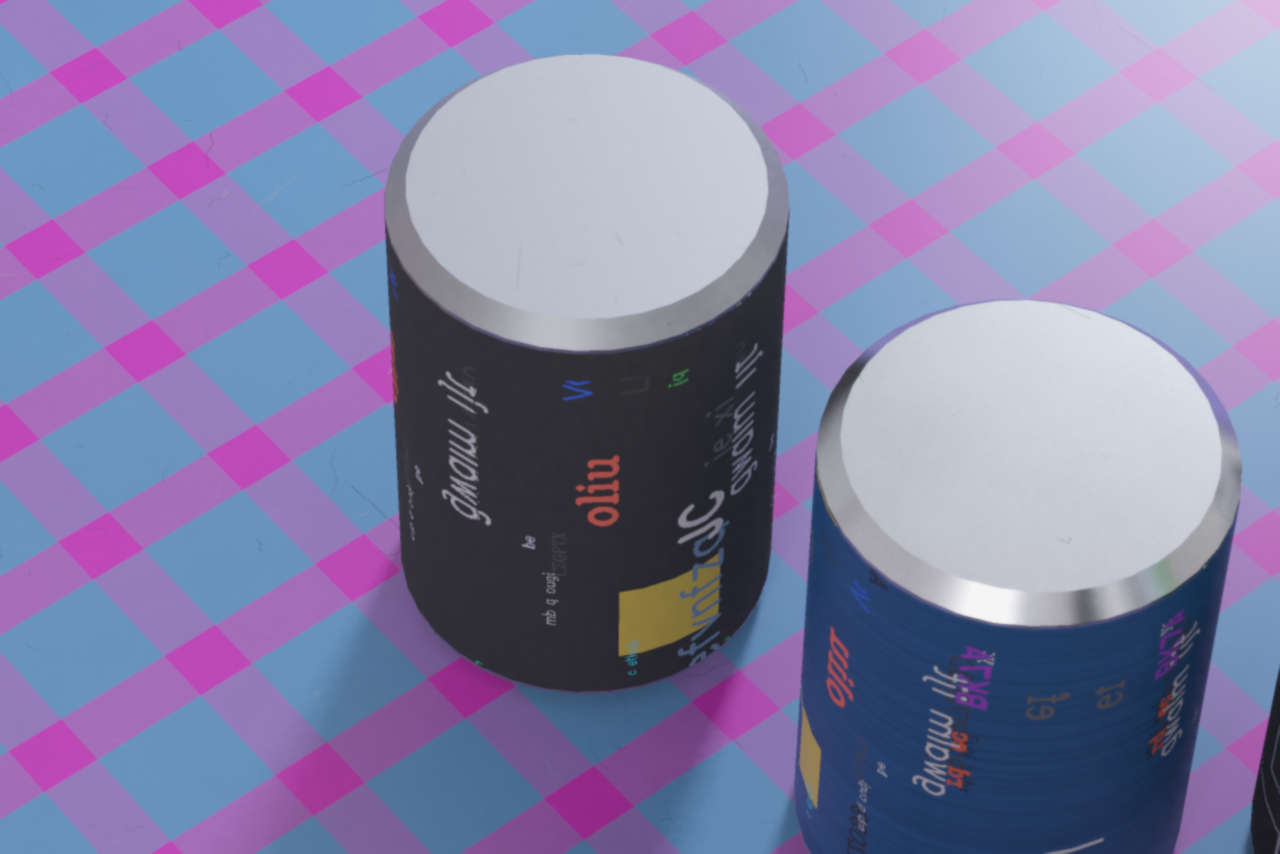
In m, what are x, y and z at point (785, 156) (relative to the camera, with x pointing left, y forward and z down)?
(-0.032, 0.959, -0.059)

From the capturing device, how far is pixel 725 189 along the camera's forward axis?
802mm

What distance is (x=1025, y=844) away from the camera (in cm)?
79.2

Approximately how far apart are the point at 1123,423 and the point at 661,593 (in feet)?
0.371

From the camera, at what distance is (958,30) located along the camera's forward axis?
0.984 m

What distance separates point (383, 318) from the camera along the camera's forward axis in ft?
3.042

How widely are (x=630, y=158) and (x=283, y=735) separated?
0.138m

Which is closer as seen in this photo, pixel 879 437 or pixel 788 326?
pixel 879 437

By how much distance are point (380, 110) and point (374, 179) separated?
21 mm

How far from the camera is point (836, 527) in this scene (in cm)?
75.8

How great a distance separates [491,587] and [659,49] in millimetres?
183

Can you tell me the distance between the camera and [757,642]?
2.865ft

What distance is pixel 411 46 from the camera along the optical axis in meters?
0.979

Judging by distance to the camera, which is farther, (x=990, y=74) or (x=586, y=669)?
(x=990, y=74)

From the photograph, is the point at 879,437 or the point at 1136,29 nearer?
the point at 879,437

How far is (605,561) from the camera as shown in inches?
32.59

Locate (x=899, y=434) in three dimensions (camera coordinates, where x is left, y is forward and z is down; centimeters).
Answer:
(-4.5, 76.5, 0.1)
